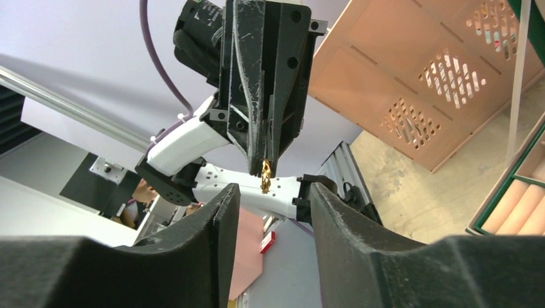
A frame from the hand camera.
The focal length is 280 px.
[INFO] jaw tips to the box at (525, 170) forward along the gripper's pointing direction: 0.087 meters.
